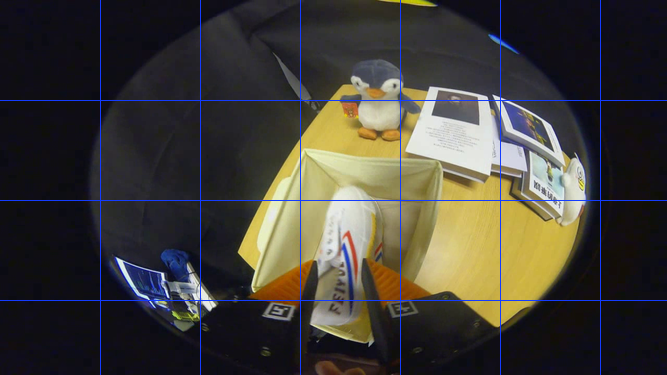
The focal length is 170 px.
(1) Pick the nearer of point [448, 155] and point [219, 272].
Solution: Of point [448, 155] and point [219, 272], the lower depth value goes to point [448, 155].
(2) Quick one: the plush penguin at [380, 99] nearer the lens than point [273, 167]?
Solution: Yes
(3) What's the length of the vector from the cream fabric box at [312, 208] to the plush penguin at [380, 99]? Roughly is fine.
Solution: The segment joining the cream fabric box at [312, 208] and the plush penguin at [380, 99] has a length of 282 millimeters.
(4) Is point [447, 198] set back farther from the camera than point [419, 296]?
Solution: Yes
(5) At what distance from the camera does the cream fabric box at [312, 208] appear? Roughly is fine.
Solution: The z-distance from the camera to the cream fabric box at [312, 208] is 306 millimeters.
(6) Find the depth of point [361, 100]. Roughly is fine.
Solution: From where the picture was taken, point [361, 100] is about 337 millimeters away.
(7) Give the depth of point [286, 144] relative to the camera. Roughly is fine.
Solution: The depth of point [286, 144] is 916 millimeters.
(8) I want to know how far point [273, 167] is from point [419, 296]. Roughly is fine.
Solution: Point [273, 167] and point [419, 296] are 967 millimeters apart.
